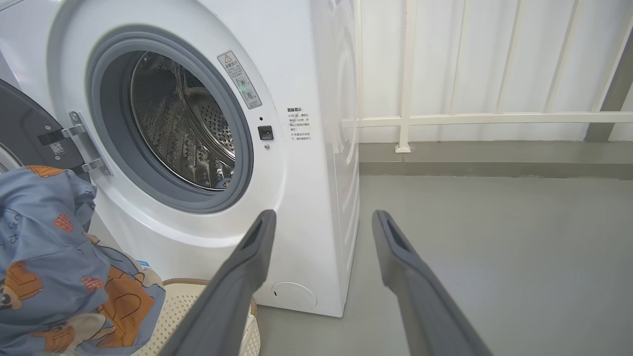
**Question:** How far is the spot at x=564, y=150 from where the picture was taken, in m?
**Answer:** approximately 1.037 m

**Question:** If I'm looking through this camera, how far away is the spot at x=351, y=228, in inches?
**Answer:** approximately 25.3 in

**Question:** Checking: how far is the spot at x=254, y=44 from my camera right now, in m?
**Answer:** approximately 0.298 m

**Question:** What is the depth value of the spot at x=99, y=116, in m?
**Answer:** approximately 0.437 m

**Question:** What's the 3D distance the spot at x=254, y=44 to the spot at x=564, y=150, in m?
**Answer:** approximately 1.395 m

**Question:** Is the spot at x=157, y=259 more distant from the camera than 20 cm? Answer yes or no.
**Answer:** yes

